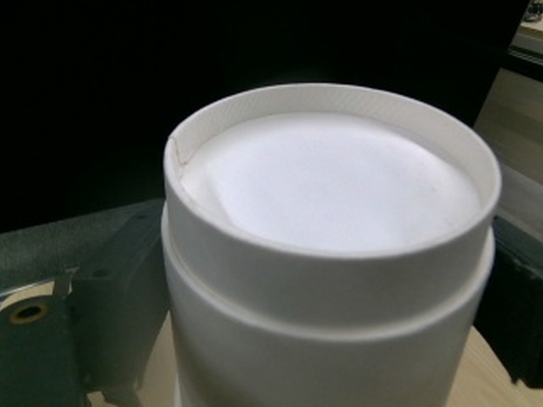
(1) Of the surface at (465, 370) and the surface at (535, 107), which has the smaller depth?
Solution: The surface at (465, 370)
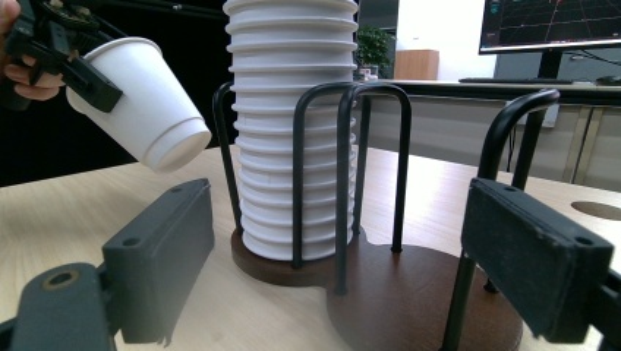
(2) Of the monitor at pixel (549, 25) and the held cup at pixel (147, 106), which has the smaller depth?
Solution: The held cup
